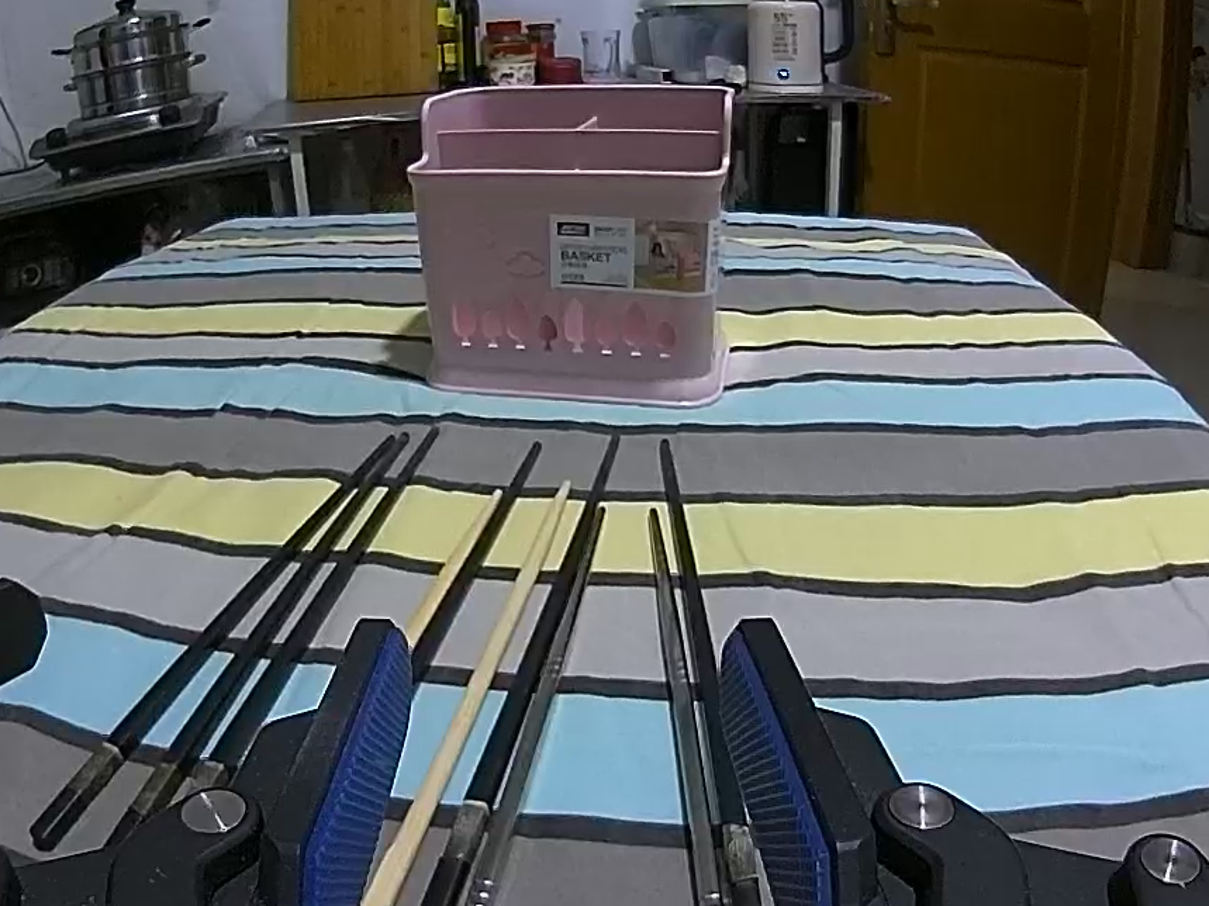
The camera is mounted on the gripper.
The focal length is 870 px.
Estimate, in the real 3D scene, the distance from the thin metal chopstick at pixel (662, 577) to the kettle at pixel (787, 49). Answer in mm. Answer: 1427 mm
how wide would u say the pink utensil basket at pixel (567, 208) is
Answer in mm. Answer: 138 mm
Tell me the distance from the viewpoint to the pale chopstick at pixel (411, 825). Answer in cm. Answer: 20.2 cm
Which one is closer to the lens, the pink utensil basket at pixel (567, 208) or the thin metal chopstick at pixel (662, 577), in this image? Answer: The thin metal chopstick
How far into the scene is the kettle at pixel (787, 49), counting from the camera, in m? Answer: 1.445 m
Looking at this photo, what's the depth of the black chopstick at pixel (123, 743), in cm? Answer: 22.1 cm
